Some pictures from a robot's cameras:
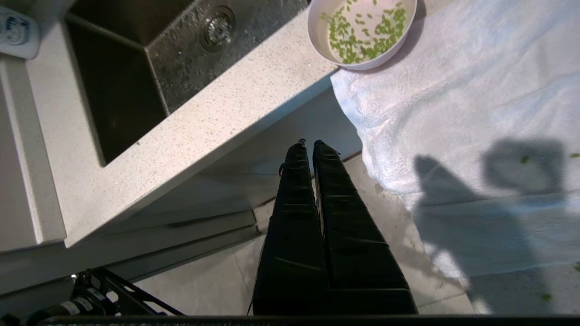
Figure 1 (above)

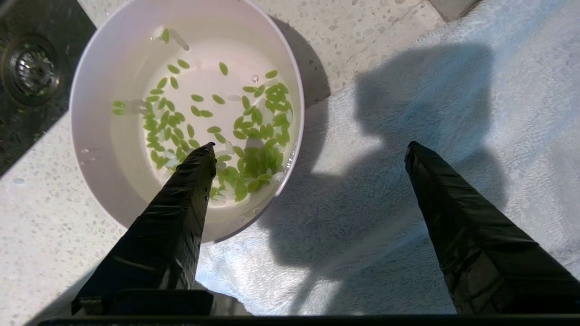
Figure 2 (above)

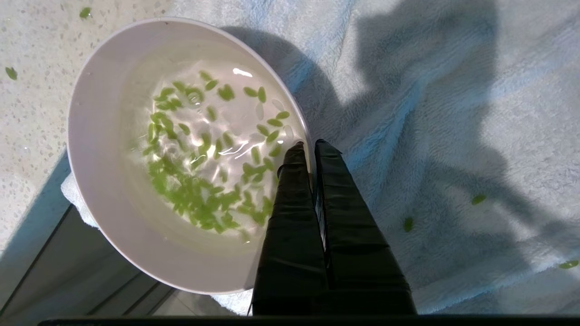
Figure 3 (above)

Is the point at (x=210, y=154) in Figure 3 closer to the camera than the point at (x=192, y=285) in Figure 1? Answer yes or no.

yes

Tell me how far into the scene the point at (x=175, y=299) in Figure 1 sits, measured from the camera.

1627 millimeters

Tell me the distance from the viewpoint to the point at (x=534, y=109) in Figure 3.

132 millimeters

